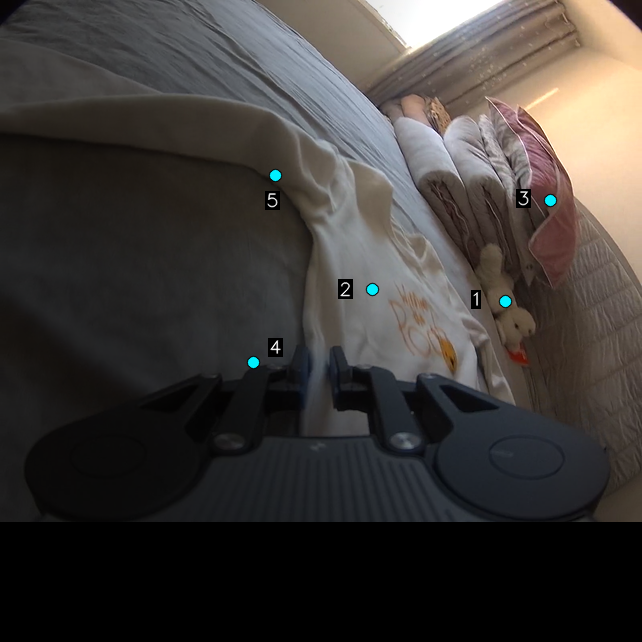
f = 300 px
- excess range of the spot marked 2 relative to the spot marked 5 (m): 0.049
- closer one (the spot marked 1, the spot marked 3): spot marked 3
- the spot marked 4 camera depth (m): 0.130
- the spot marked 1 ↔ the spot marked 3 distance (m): 0.317
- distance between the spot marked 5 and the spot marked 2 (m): 0.119
